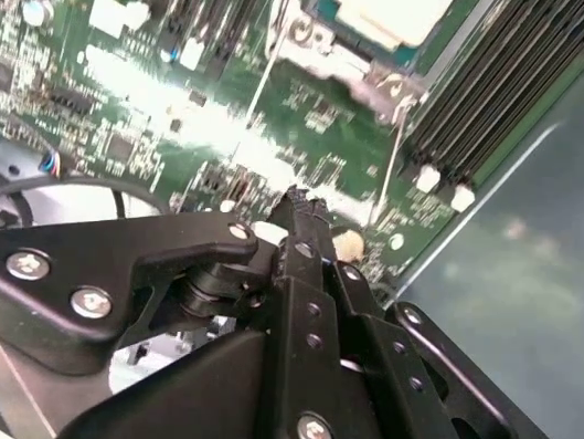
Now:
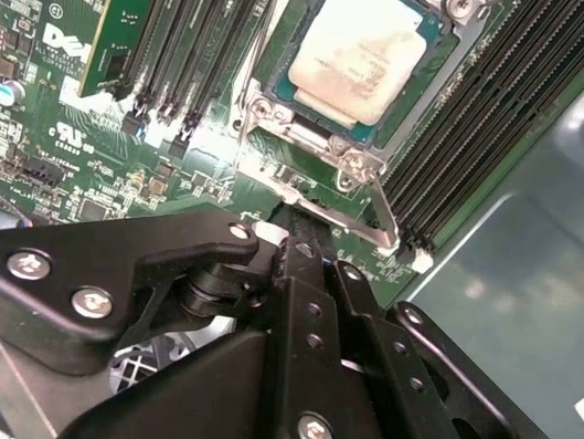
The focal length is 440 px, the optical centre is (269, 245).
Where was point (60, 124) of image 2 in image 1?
[89, 49]
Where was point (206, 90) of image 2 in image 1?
[245, 8]
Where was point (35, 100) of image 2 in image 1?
[64, 21]
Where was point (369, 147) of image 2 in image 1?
[410, 74]
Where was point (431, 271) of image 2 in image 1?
[468, 212]
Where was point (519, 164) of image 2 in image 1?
[566, 93]
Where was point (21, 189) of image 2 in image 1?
[47, 122]
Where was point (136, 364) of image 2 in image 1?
hidden
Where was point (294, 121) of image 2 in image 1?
[334, 43]
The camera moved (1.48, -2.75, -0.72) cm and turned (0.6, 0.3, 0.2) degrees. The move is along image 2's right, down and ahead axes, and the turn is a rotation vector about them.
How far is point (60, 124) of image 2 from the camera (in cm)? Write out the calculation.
In image 1: (89, 49)
Lens distortion: small
Corrected for the turn = (89, 49) rotated by (-0.6, -0.3, -0.2) degrees = (86, 55)
Parallax in y = 55 − 124 = -69 px
Pixels from centre = 55 − 245 = -190 px
Depth = (focal length × move down − pixels from centre × move ahead) ÷ parallax = (440 × (-2.75) − (-190) × (-0.72)) ÷ (-69) = (-1210 − 136.8) ÷ (-69) = -1346.8 ÷ (-69) = 19.5 cm
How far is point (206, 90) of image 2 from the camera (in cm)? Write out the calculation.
In image 1: (245, 8)
Lens distortion: small
Corrected for the turn = (245, 8) rotated by (-0.6, -0.3, -0.2) degrees = (242, 14)
Parallax in y = 14 − 90 = -76 px
Pixels from centre = 14 − 245 = -231 px
Depth = (focal length × move down − pixels from centre × move ahead) ÷ parallax = (440 × (-2.75) − (-231) × (-0.72)) ÷ (-76) = (-1210 − 166.32) ÷ (-76) = -1376.32 ÷ (-76) = 18.1 cm
